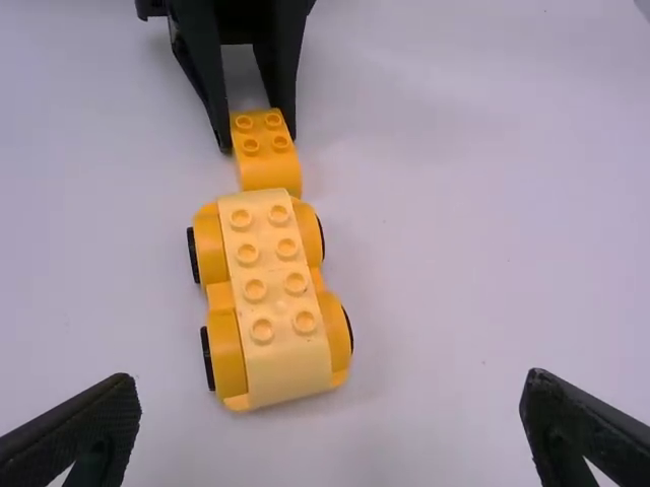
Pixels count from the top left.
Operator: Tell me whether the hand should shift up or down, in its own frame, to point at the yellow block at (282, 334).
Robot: down
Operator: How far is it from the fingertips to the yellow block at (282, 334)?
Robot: ~5.7 centimeters
